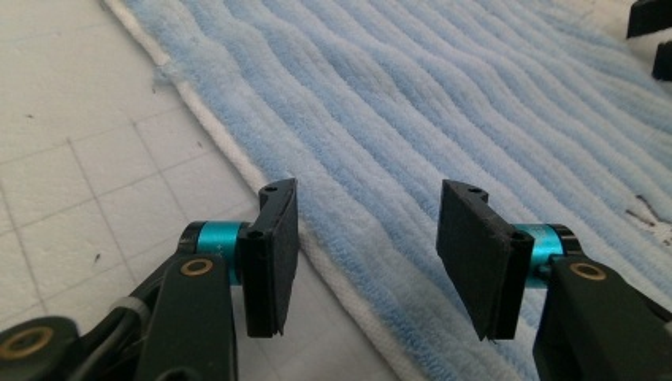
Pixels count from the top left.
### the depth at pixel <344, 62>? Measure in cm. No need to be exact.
17 cm or so.

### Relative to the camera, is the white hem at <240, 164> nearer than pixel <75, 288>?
No.

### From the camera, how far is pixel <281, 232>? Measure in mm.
It's about 74 mm away.

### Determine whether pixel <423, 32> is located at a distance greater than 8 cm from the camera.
Yes.

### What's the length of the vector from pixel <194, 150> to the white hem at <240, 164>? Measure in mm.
About 17 mm.

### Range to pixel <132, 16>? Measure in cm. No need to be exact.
Approximately 15 cm.

